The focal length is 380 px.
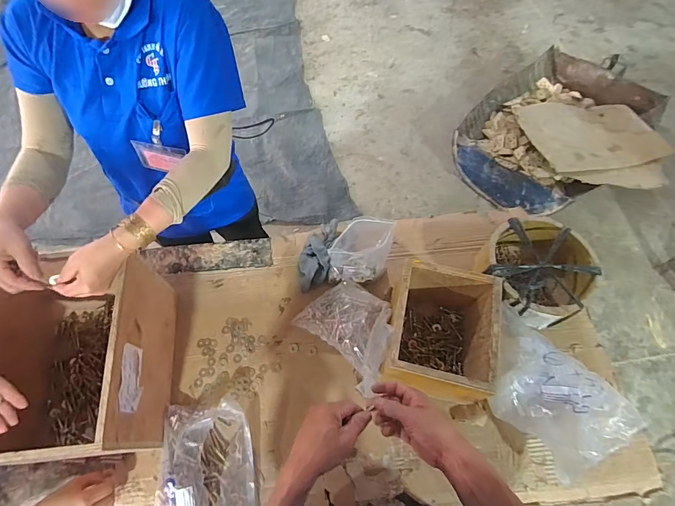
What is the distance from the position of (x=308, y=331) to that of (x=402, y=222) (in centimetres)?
34.0

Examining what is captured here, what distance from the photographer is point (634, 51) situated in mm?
2064

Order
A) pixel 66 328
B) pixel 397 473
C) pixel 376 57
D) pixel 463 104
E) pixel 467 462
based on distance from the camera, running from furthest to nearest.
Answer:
pixel 376 57
pixel 463 104
pixel 66 328
pixel 397 473
pixel 467 462

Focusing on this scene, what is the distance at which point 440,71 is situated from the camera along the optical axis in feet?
7.036

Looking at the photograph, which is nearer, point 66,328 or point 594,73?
point 66,328

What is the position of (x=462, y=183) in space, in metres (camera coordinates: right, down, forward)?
(0.601, -0.336, 1.882)

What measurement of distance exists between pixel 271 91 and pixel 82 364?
69.63 inches

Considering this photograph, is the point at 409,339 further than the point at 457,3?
No

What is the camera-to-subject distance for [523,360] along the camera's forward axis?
2.289 ft

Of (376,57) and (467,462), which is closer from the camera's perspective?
(467,462)

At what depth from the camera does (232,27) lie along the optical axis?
222.8 centimetres

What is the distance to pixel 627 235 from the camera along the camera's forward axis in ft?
5.826

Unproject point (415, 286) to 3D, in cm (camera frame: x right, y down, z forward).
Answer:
(15.2, 6.6, 75.8)

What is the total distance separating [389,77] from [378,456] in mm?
1973

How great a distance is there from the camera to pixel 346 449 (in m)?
0.517

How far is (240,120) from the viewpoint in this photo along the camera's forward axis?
6.730 ft

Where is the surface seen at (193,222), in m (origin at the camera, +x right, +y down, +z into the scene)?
(-0.367, -0.077, 0.946)

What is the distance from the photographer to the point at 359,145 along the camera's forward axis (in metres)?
2.018

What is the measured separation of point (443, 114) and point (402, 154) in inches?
14.87

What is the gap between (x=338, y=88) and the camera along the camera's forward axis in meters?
2.131

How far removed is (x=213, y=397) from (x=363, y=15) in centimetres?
240.1

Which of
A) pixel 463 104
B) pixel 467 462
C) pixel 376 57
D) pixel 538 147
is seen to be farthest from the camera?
pixel 376 57

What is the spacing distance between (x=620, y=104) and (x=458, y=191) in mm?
806
